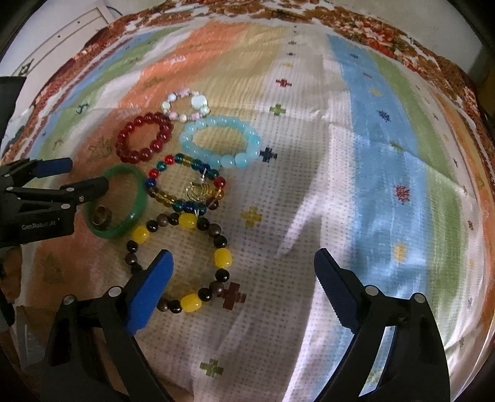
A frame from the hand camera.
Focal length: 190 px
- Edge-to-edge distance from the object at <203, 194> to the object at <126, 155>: 1.3 centimeters
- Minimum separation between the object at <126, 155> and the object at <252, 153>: 1.2 centimeters
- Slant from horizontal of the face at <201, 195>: 4°
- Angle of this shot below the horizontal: 68°
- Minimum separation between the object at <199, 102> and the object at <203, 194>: 4.2 centimeters
